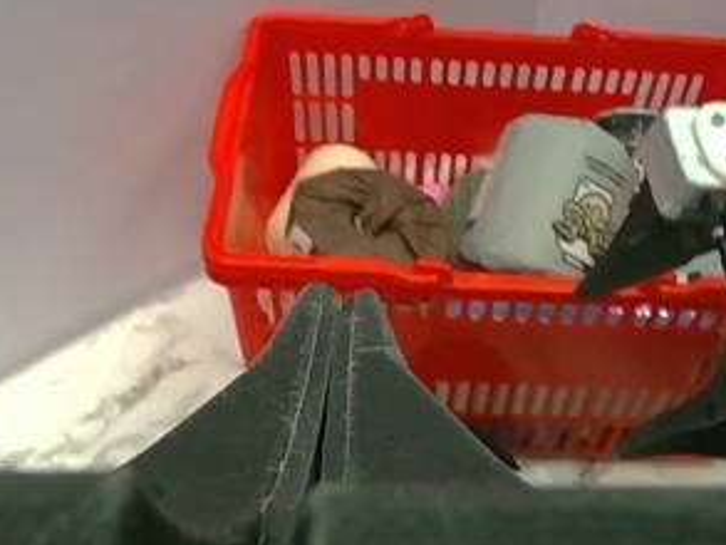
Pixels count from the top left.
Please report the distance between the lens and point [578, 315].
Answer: 65.3 cm.
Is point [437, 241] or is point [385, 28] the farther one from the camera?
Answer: Point [385, 28].
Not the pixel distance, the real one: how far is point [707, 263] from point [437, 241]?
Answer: 19.7 cm.
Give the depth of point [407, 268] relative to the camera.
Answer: 64.9 cm.
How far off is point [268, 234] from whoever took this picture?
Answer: 72.4 cm.
